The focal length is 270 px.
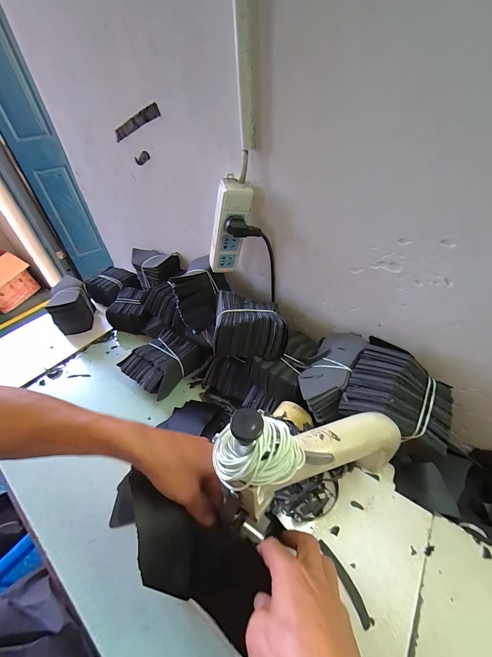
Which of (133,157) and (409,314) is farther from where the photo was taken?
(133,157)

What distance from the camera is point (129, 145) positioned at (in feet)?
1.938

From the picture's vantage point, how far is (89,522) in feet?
1.471

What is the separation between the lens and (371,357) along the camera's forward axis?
0.407m

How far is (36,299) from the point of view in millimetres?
2213

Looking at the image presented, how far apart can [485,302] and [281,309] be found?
342 millimetres

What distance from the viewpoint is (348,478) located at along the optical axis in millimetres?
352

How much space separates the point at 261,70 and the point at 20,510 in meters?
0.772

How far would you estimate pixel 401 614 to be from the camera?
0.263 m

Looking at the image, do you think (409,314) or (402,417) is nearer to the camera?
(402,417)

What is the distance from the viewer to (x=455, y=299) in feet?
1.179

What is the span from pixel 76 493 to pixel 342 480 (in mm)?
459

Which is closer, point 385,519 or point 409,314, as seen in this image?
point 385,519

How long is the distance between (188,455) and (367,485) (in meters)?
0.238

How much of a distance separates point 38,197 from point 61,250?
40.2 centimetres

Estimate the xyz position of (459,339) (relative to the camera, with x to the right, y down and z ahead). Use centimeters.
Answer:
(30.6, 1.6, 38.5)

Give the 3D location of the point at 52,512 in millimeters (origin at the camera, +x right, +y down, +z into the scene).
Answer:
(-333, 316, 462)

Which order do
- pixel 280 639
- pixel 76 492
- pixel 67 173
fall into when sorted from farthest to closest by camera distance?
pixel 67 173 → pixel 76 492 → pixel 280 639

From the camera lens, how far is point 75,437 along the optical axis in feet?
0.887

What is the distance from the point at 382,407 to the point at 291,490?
0.163 m

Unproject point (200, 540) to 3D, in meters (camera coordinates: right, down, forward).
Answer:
(-0.050, 0.237, 0.299)

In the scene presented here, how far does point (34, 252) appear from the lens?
224.5cm

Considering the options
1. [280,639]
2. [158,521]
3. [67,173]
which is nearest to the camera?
[280,639]
